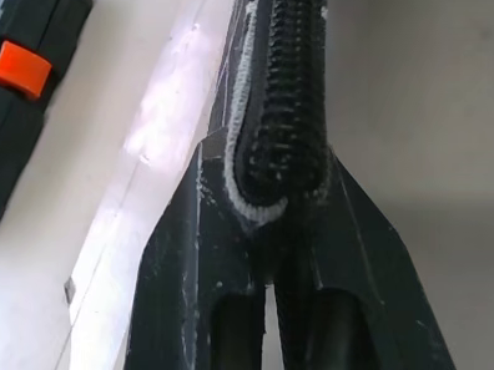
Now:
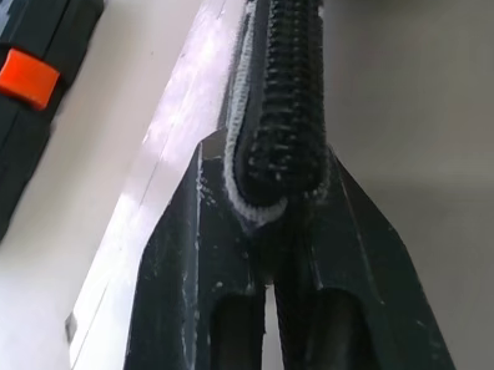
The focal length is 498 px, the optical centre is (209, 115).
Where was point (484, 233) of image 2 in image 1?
[451, 142]
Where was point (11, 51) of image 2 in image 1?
[5, 43]
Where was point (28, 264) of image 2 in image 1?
[26, 243]
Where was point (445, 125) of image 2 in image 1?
[414, 60]
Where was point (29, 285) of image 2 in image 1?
[28, 261]
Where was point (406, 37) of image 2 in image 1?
out of view
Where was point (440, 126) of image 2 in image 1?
[410, 62]
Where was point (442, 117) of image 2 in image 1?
[411, 55]
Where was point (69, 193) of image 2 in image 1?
[65, 173]
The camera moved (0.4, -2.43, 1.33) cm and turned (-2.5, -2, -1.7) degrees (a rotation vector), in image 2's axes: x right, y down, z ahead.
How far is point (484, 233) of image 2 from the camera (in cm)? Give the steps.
Same point in image 1: (451, 142)
Lens distortion: small
With the camera's turn undone = (451, 142) rotated by (2.5, 2, 1.7) degrees = (472, 128)
Parallax in y = 128 - 233 = -105 px
Pixels from centre = 128 - 115 = 13 px
Depth = (focal length · move down - pixels from centre · move ahead) / parallax = (498 · (-2.43) - 13 · 1.33) / (-105) = (-1210.14 - 17.29) / (-105) = -1227.43 / (-105) = 11.7 cm
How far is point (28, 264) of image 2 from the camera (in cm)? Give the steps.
Same point in image 1: (26, 243)
Lens distortion: small
With the camera's turn undone = (26, 243) rotated by (2.5, 2, 1.7) degrees = (44, 214)
Parallax in y = 214 - 264 = -50 px
Pixels from centre = 214 - 115 = 99 px
Depth = (focal length · move down - pixels from centre · move ahead) / parallax = (498 · (-2.43) - 99 · 1.33) / (-50) = (-1210.14 - 131.67) / (-50) = -1341.81 / (-50) = 26.8 cm
